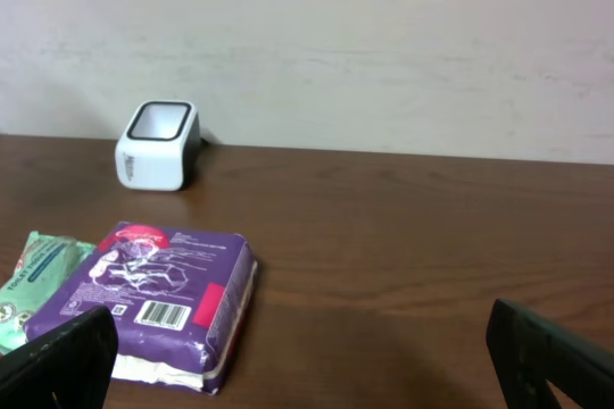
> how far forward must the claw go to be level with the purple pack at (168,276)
I'd say 144mm.
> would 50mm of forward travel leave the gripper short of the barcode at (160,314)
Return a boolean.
true
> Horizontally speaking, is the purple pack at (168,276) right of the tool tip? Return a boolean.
false
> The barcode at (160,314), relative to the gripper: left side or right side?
Left, judging by the image.
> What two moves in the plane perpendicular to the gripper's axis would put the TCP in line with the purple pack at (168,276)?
The gripper should go 91mm to the left and 86mm down.
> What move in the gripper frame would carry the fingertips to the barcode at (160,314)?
The hand-frame displacement from the fingertips to the barcode at (160,314) is 87mm to the left, 91mm down and 111mm forward.
